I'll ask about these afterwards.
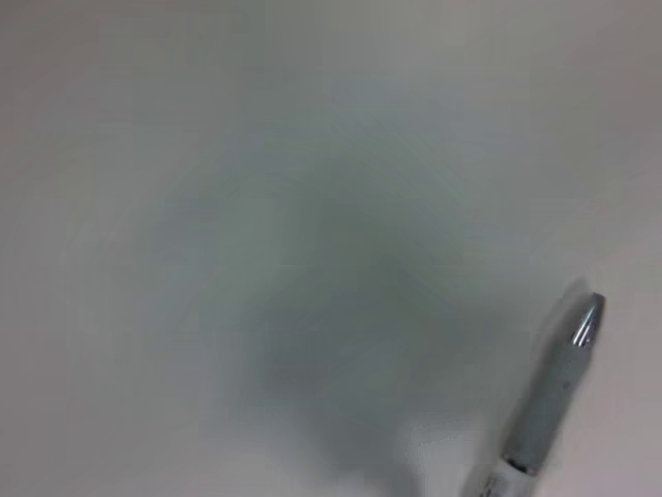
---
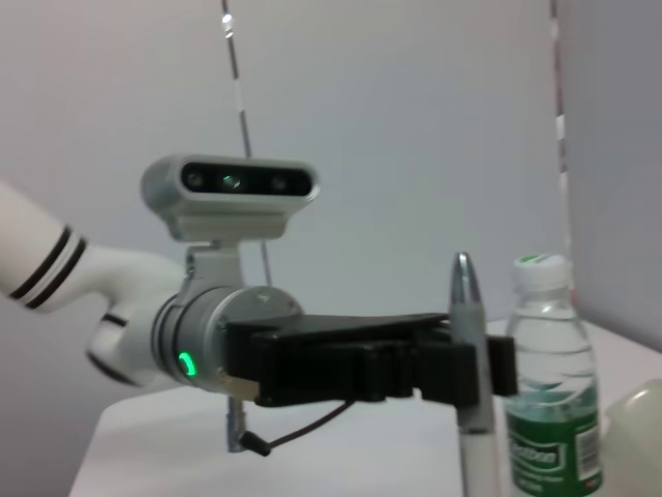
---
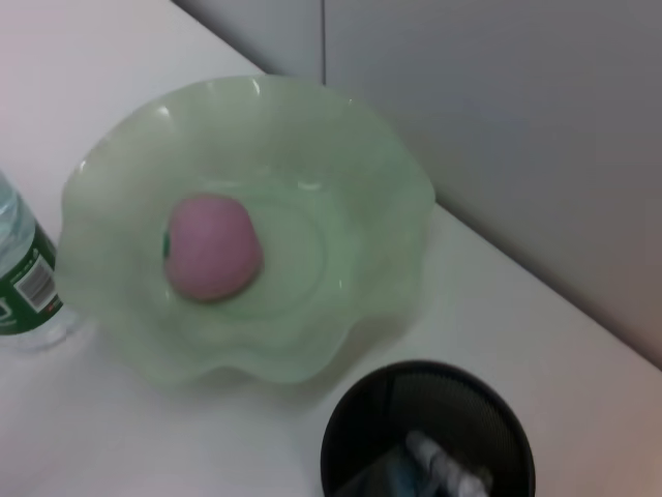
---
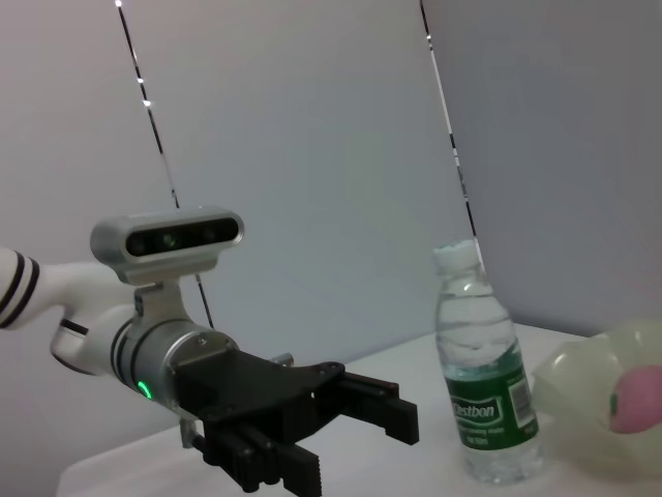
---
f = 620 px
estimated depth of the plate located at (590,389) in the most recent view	0.520 meters
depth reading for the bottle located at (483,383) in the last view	0.449 meters
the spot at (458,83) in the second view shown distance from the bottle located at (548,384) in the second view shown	0.493 meters
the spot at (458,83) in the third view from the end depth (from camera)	0.787 meters
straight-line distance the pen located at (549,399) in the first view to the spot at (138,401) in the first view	0.129 meters
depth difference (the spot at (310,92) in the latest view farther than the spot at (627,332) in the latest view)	0.307 meters
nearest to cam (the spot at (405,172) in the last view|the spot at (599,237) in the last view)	The spot at (599,237) in the last view
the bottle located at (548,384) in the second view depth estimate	0.389 meters
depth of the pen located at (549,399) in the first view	0.198 meters
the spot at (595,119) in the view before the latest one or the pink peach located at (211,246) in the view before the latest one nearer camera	The spot at (595,119) in the view before the latest one
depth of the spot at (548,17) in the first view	0.193 meters
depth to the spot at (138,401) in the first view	0.198 meters
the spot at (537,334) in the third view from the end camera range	0.395 meters
